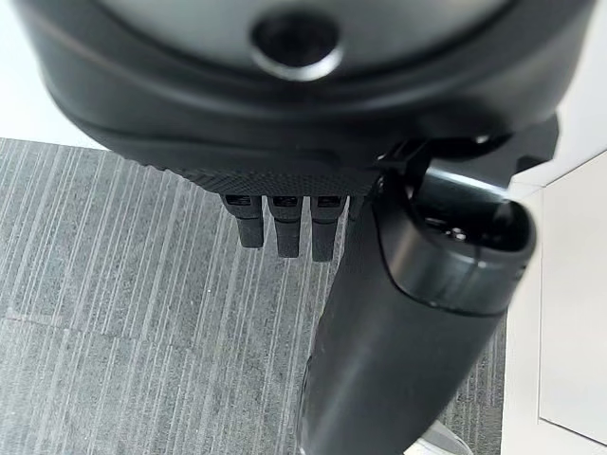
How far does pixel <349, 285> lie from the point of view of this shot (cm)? It's 6.9 centimeters away.
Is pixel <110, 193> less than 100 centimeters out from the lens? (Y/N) Y
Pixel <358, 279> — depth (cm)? Roughly 6.6 centimeters.
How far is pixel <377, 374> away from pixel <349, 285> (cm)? I'd say 2.2 centimeters.
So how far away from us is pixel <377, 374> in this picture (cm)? 6.8 centimeters from the camera.
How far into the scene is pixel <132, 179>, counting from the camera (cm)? 64.4 centimeters.
